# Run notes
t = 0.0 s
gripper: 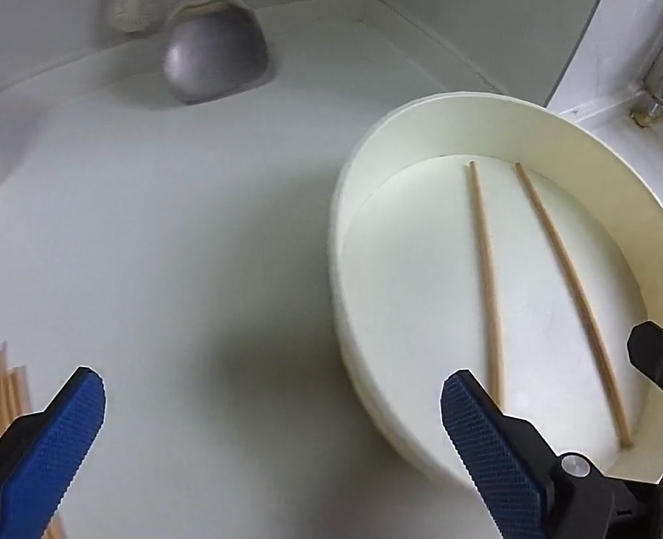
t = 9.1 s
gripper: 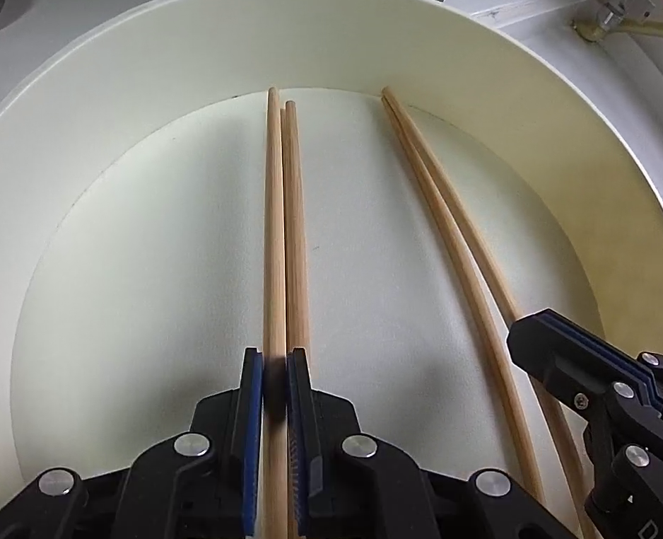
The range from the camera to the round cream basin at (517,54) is 6.5 in.
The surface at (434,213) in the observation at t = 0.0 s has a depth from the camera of 11.8 in.
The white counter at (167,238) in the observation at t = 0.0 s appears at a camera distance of 11.4 in.
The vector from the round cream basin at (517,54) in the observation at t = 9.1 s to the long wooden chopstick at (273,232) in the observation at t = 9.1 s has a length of 5.3 in.
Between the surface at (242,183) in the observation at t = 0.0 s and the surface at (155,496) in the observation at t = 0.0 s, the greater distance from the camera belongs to the surface at (242,183) in the observation at t = 0.0 s.
